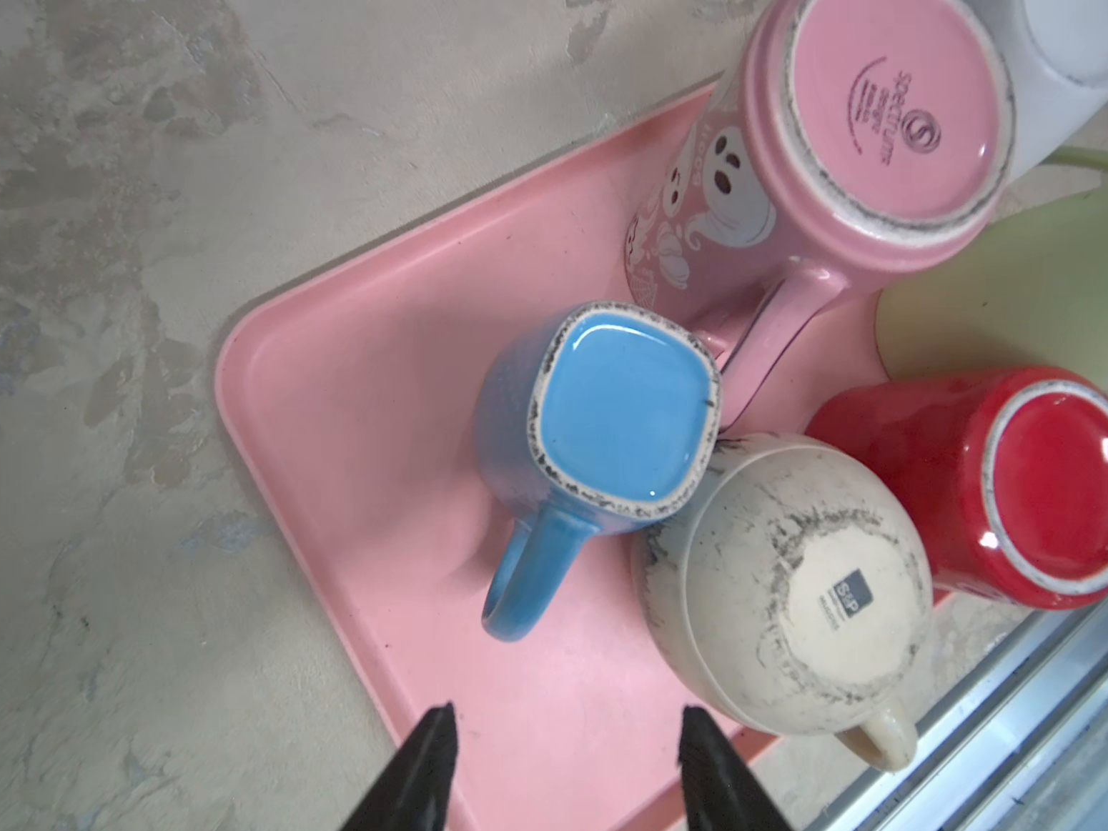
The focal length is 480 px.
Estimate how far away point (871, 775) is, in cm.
24.2
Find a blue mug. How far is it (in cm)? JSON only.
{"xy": [597, 406], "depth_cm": 12.4}
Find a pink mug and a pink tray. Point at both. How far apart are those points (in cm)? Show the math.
Pink mug: pixel (836, 173), depth ~ 12.7 cm
Pink tray: pixel (354, 364), depth ~ 21.3 cm
Offset in the image plane ~ 17.0 cm
Depth offset = 21.3 - 12.7 = 8.6 cm
Distance = sqrt(offset in the image plane**2 + depth offset**2) = sqrt(17.0**2 + 8.6**2) = 19.1 cm
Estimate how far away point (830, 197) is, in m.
0.125
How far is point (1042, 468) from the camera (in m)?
0.170
